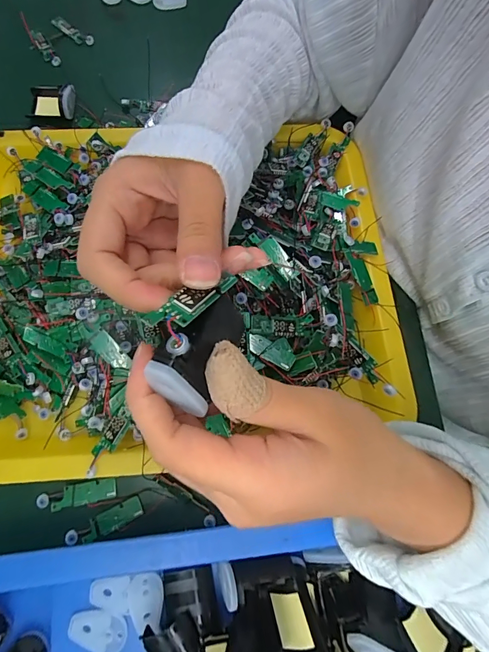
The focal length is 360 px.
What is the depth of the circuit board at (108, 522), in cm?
24.6
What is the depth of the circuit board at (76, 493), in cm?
24.8
